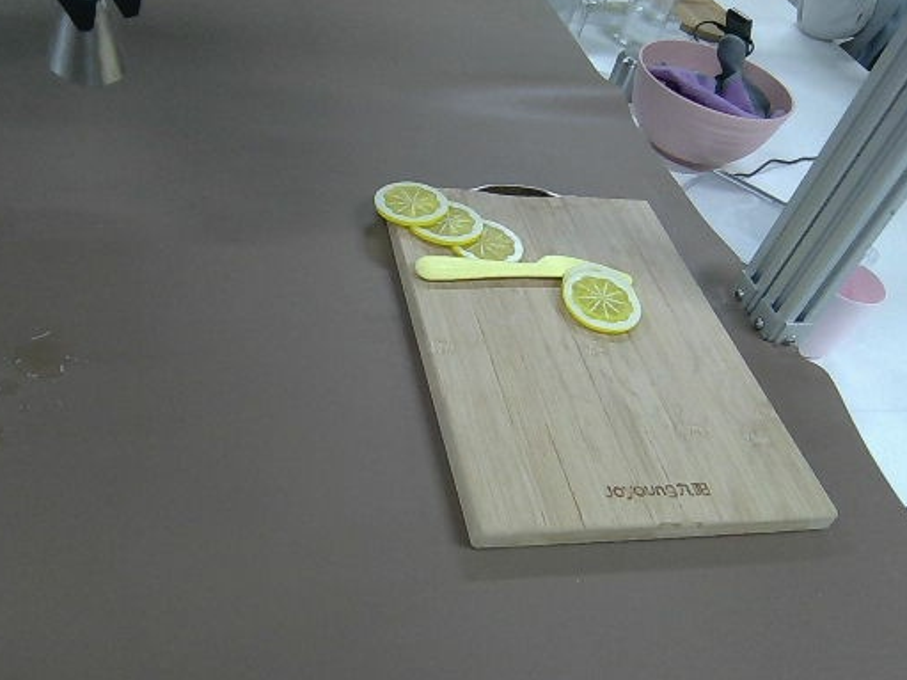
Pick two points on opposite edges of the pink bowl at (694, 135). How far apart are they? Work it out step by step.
Real size ≈ 17.1 cm
Edge pixels: (636, 78), (769, 136)
Size in pixels = sqrt((769 - 636)^2 + (136 - 78)^2) = 145 px
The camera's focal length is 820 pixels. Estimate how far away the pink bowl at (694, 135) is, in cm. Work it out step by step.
Depth = focal length * real size / size in pixels = 820 * 17.1 / 145 = 96.7 cm
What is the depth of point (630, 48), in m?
1.198
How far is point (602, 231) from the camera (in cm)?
67.3
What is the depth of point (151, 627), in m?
0.394
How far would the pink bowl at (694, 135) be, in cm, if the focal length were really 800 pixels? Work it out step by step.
Depth = focal length * real size / size in pixels = 800 * 17.1 / 145 = 94.3 cm
